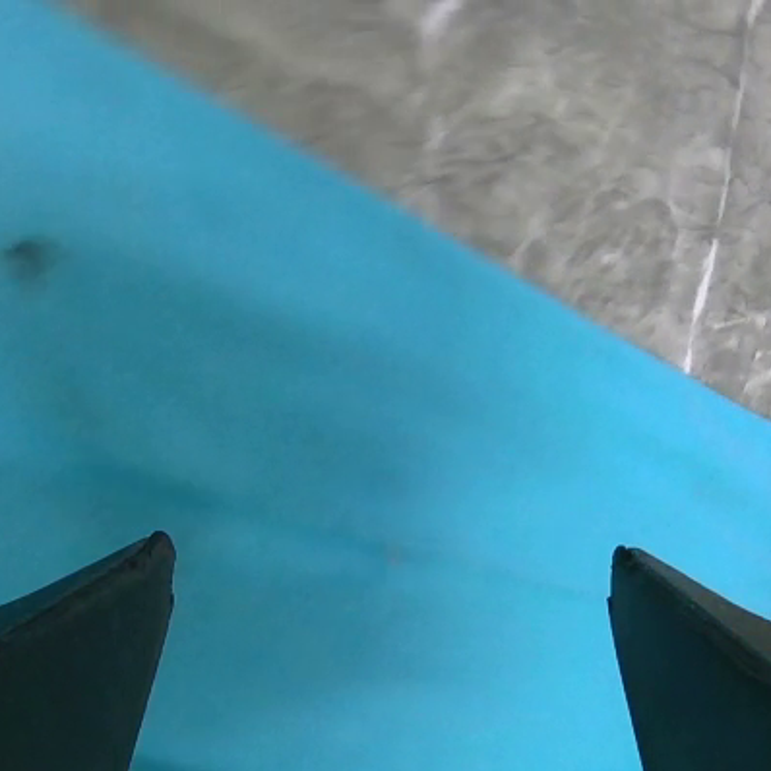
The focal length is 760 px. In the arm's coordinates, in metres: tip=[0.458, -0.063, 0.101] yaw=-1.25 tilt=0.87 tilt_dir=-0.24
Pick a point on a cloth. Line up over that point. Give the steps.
Cloth: pixel (105, 318)
Going straight down, the gripper lands at: (249, 488)
Offset right in the picture ≈ -0.037 m
Offset up in the picture ≈ 0.048 m
Picture right, in the arm's axes = (cos(yaw), sin(yaw)) = (cos(-1.25), sin(-1.25)) = (0.315, -0.949)
Picture up, in the arm's axes = (-sin(yaw), cos(yaw)) = (0.949, 0.315)
Move = offset right × picture right + offset up × picture up = -0.037 × (0.315, -0.949) + 0.048 × (0.949, 0.315) = (0.034, 0.050) m
New position = tip + move = (0.458, -0.063) + (0.034, 0.050) = (0.492, -0.013) m
Distance to move = √(0.034² + 0.050²) = 0.060 m
Lined up to begin with (within 0.02 m)? 0.060 ≥ 0.02, so no
